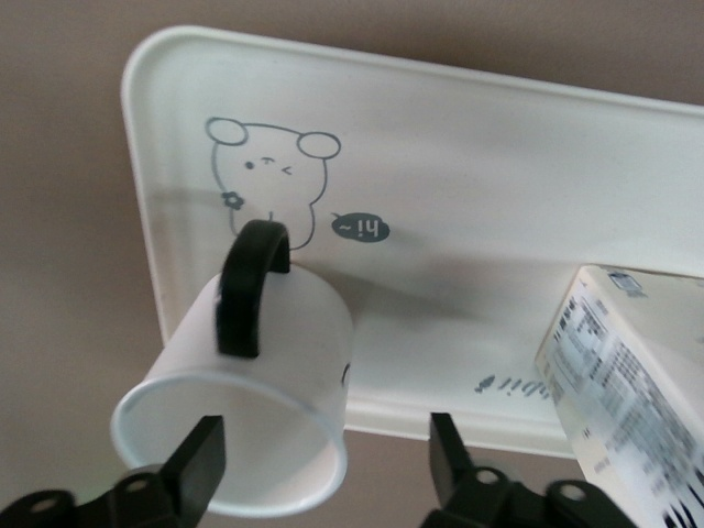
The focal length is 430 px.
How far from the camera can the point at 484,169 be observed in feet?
0.625

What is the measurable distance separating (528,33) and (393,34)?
0.169ft

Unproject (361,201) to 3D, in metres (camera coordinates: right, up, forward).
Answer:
(0.003, 0.032, 0.204)

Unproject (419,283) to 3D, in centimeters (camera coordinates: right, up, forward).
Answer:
(3.4, -0.8, 22.7)

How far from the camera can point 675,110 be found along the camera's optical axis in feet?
0.558

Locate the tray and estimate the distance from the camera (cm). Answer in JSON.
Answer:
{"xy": [462, 144], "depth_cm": 18.5}

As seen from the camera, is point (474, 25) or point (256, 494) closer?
point (474, 25)

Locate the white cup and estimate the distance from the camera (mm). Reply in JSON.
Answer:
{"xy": [270, 352], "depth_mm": 165}

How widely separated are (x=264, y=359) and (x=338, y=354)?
41 mm

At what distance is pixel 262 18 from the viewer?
165 millimetres

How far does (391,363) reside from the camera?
0.853ft

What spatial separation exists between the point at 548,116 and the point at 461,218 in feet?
0.186

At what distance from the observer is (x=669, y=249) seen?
20.5 centimetres

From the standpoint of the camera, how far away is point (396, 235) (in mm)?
212

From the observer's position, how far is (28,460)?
35.1 cm

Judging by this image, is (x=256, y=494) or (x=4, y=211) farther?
(x=4, y=211)

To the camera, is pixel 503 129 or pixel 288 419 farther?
pixel 288 419

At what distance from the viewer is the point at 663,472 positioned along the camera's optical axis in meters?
0.151

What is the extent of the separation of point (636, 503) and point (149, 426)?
0.658 feet
